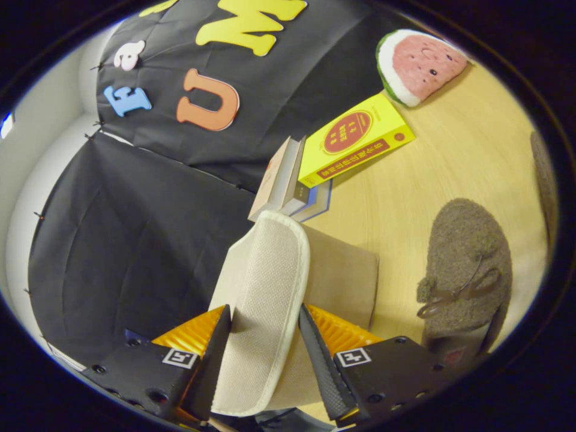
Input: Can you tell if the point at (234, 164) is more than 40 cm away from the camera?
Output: yes
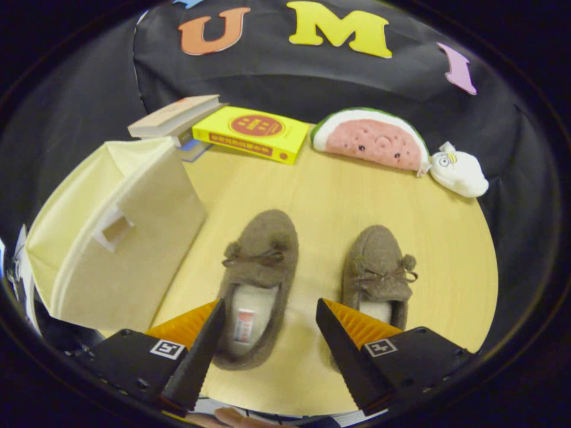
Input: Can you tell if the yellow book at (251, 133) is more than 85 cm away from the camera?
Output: no
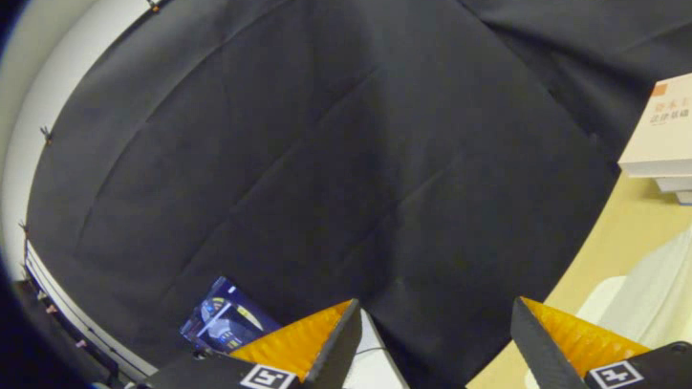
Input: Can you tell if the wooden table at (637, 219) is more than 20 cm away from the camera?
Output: yes
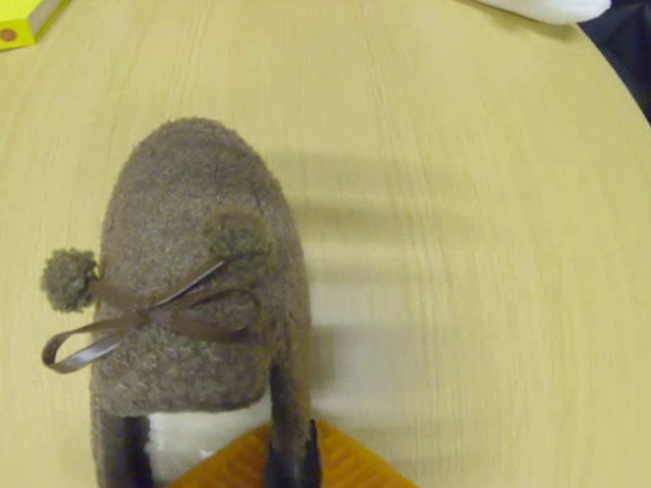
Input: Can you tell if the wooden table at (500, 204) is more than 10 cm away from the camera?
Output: yes
